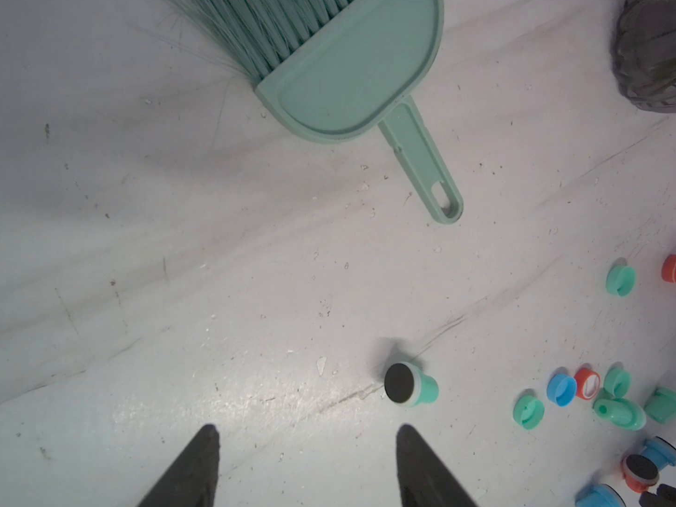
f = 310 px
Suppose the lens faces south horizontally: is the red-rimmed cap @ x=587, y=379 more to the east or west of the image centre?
west
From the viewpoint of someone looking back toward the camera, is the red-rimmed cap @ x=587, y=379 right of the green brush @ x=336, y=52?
no
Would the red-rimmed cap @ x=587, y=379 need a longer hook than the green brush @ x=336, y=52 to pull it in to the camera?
yes
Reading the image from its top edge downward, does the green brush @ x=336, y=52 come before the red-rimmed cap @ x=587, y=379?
yes
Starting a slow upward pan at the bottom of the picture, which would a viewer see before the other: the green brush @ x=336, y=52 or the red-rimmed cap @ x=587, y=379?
the red-rimmed cap
